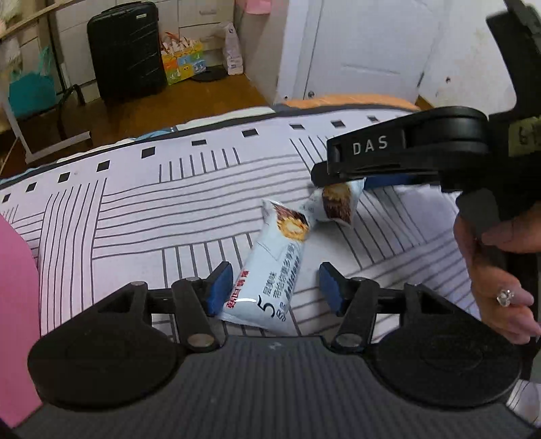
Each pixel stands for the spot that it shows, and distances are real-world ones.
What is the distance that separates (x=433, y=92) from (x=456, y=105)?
0.621ft

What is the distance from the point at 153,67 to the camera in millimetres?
1046

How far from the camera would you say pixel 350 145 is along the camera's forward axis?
12.6 centimetres

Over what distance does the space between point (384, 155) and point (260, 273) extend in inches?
3.54

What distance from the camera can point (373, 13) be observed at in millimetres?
839

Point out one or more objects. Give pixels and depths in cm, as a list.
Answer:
- colourful box [183,60]: 119.2 cm
- black suitcase [126,51]: 88.7 cm
- striped bed sheet [135,215]: 18.7 cm

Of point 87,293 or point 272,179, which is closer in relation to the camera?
point 87,293

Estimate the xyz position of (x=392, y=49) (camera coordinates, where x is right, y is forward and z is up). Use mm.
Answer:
(633, 1033, 844)

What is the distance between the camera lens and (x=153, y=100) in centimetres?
112.5

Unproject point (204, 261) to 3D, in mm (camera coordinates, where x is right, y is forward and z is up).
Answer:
(-48, 169, -36)

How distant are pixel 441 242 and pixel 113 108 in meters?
1.441

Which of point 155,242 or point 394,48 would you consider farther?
point 394,48

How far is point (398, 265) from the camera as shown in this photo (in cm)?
17.6

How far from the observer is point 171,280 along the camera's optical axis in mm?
156

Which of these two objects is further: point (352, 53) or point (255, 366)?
point (352, 53)

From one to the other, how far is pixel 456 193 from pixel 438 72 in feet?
4.804

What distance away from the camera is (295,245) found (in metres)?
0.159

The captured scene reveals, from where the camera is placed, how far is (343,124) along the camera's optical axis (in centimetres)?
29.3
